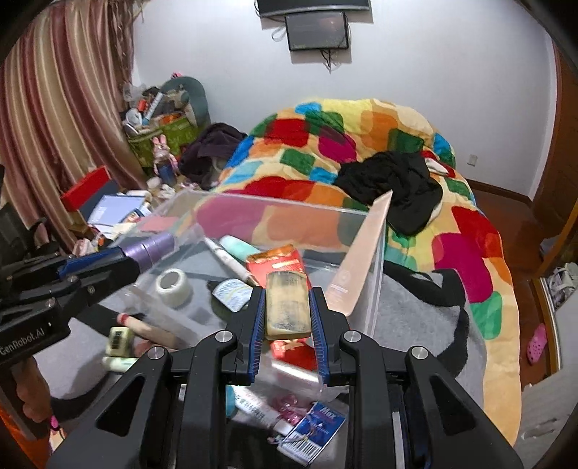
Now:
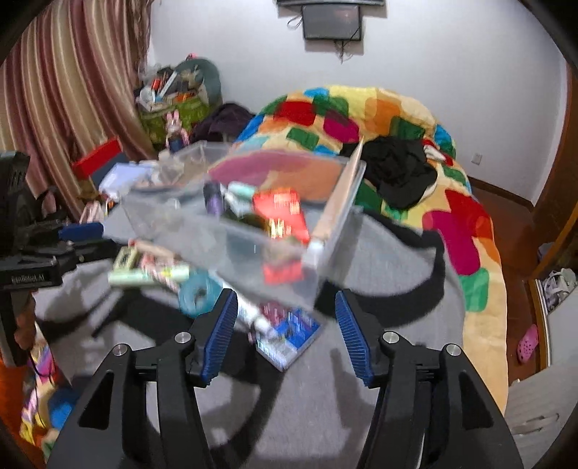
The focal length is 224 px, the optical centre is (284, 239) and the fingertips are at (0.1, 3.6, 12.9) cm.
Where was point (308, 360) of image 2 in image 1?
[332, 449]
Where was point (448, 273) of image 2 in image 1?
[471, 329]
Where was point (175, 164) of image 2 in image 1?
[161, 216]
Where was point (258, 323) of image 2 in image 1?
[278, 427]
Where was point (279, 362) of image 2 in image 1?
[303, 458]
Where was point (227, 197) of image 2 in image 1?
[219, 255]
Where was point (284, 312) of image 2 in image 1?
[304, 412]
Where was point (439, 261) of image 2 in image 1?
[462, 317]
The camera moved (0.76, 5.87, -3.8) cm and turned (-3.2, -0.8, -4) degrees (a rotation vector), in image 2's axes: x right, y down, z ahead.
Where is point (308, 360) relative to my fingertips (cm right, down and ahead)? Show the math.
In image 1: (332, 449)
Lens distortion: too large to triangulate
Depth ≈ 14.9 cm
Right of the camera ≈ 1.8 cm
Down from the camera ≈ 9.0 cm
Offset = (right, down, depth) − fingertips = (1.8, 9.0, 14.9) − (0.1, 3.6, 12.9) = (1.7, 5.4, 2.0) cm
Would the fingertips close on that exact spot? no
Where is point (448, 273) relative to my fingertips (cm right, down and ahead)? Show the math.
In image 1: (471, 329)
Lens distortion: too large to triangulate
Depth ≈ 18.9 cm
Right of the camera ≈ 17.4 cm
Down from the camera ≈ 3.6 cm
Offset = (right, down, depth) − fingertips = (17.4, 3.6, 18.9) − (0.1, 3.6, 12.9) = (17.3, 0.0, 6.0) cm
Would the fingertips close on that exact spot? no
